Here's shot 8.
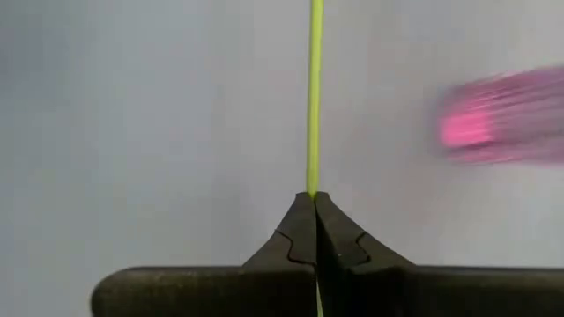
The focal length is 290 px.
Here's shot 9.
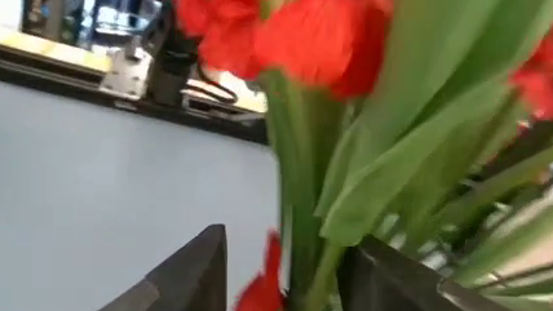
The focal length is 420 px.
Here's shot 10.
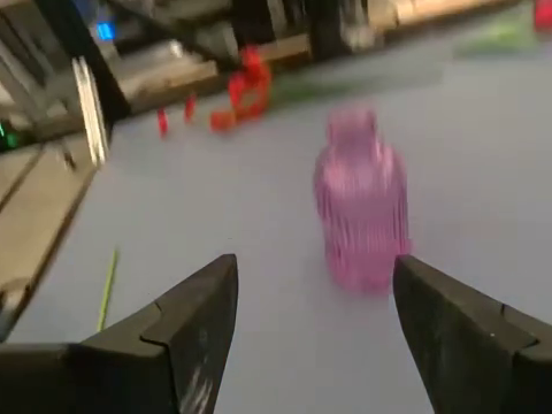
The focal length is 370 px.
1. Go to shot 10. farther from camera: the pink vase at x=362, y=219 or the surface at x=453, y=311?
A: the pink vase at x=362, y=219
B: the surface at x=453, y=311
A: the pink vase at x=362, y=219
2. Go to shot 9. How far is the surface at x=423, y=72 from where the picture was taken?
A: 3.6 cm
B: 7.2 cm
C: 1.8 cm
B: 7.2 cm
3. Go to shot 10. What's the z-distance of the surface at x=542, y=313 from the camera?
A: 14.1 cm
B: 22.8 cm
B: 22.8 cm
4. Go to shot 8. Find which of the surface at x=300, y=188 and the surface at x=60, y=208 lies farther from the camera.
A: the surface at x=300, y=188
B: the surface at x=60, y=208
A: the surface at x=300, y=188
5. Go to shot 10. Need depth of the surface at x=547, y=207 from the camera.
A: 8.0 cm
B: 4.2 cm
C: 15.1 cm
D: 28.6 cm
D: 28.6 cm
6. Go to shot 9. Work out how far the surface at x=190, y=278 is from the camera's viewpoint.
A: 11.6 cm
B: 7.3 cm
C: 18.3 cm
B: 7.3 cm
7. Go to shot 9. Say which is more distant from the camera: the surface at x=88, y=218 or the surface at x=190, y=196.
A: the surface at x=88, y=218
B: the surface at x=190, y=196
B: the surface at x=190, y=196
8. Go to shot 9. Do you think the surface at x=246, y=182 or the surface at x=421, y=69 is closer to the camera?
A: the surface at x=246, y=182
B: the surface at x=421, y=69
B: the surface at x=421, y=69
